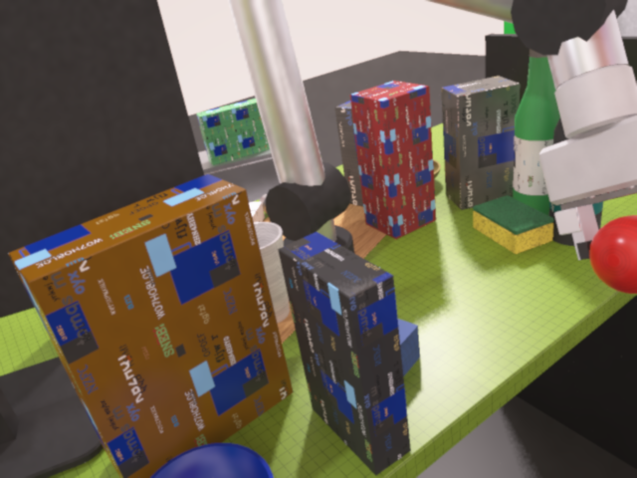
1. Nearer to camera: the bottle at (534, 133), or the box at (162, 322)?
the box
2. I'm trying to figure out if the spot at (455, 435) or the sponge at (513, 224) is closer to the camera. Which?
the spot at (455, 435)
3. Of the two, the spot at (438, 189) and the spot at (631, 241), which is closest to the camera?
the spot at (631, 241)
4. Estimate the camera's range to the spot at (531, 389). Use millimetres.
1491 millimeters
